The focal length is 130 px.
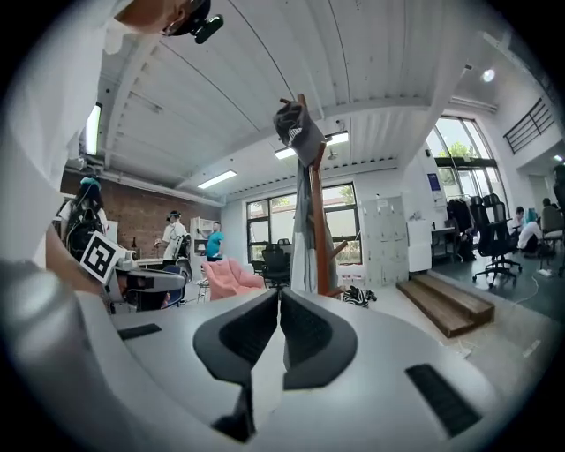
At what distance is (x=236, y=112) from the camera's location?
5.082 ft

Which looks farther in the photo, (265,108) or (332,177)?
(332,177)

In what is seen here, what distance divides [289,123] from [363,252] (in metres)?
3.487

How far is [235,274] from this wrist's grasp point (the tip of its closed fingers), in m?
2.171

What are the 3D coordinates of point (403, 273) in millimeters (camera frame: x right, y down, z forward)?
(2526, 1041, 2121)

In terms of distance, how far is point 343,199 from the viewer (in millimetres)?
3481

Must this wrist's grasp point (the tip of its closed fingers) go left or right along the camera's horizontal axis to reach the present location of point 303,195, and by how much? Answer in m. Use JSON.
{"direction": "right", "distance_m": 0.087}

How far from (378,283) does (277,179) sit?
369.3 cm

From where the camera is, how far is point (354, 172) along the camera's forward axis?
3.069m

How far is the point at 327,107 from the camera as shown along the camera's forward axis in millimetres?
1510

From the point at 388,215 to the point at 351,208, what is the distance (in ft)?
3.589

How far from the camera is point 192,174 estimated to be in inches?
109.38

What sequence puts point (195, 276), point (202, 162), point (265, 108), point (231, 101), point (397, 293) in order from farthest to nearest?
point (195, 276)
point (202, 162)
point (397, 293)
point (265, 108)
point (231, 101)

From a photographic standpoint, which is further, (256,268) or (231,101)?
(256,268)

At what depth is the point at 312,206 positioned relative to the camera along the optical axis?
471 millimetres

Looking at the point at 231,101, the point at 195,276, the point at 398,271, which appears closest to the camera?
the point at 231,101

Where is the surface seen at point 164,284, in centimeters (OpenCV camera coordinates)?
(-19.0, 10.0, 16.6)

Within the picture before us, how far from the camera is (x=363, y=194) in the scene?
309.8cm

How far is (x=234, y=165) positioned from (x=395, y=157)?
13.235ft

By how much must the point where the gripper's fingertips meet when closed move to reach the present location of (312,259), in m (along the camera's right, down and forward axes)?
(0.116, 0.074, 0.341)

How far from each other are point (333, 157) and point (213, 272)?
2773 millimetres

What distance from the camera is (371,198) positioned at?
9.853 feet

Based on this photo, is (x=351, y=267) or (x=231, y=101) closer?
(x=231, y=101)

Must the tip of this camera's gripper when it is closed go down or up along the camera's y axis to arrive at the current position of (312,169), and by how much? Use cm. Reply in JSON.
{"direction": "up", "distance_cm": 22.7}

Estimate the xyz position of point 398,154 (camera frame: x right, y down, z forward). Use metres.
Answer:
(2.845, -1.682, 2.418)

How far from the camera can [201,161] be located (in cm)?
255.9

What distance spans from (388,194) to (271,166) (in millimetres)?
3028
